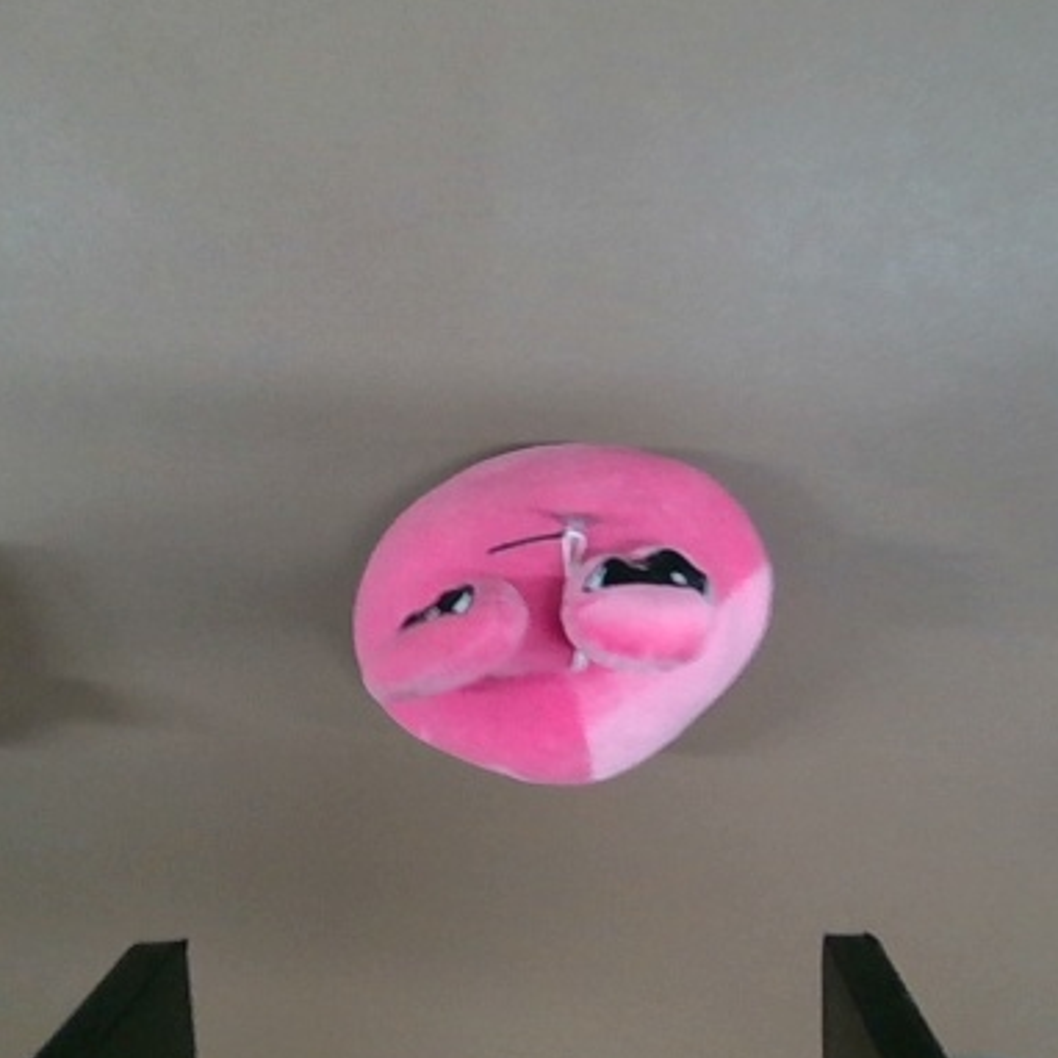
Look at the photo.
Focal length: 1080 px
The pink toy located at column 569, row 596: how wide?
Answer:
about 16.9 centimeters
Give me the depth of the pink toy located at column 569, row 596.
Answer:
about 38.5 centimeters
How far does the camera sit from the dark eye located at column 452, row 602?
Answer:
about 39.7 centimeters
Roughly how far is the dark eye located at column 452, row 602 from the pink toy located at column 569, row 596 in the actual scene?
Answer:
about 4.5 centimeters
